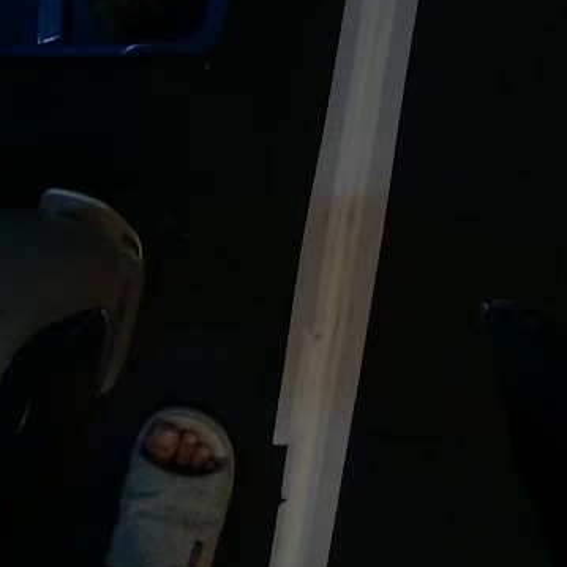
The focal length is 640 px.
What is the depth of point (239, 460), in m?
0.598
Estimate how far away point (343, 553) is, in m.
0.614
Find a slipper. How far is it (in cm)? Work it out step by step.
Pixel: (171, 520)
Opposite edges: (125, 484), (224, 512)
Span in pixels = √((224 - 125)² + (512 - 484)²) = 103 px
Real span ≈ 9.6 cm
Distance = focal length · real span / span in pixels = 640 · 9.6 / 103 = 59.7 cm
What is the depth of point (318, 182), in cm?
57.6
